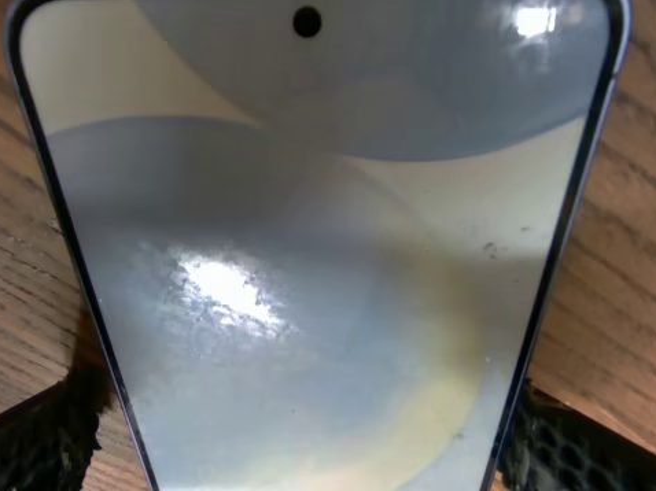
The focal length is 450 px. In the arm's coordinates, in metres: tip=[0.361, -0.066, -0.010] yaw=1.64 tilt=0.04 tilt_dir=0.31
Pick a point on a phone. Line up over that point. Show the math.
Phone: pixel (316, 152)
Going straight down, the gripper lands at: (296, 402)
Error right in the image ≈ 0.003 m
Error up in the image ≈ 0.056 m
Image right, in the arm's axes = (cos(yaw), sin(yaw)) = (cos(1.64), sin(1.64)) = (-0.069, 0.998)
Image up, in the arm's axes = (-sin(yaw), cos(yaw)) = (-0.998, -0.069)
Move = error right × image right + error up × image up = 0.003 × (-0.069, 0.998) + 0.056 × (-0.998, -0.069) = (-0.056, -0.001) m
Target = tip + move = (0.361, -0.066) + (-0.056, -0.001) = (0.305, -0.067) m
Distance to move = √((-0.056)² + (-0.001)²) = 0.056 m
Already lined up (within 0.02 m)? 0.056 ≥ 0.02, so no
